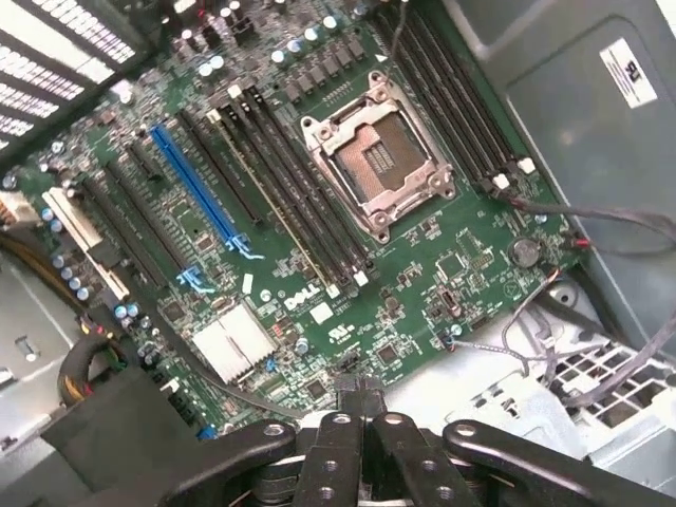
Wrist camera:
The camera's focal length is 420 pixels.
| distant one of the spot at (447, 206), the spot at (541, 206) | spot at (447, 206) |
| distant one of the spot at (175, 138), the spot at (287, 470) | spot at (175, 138) |
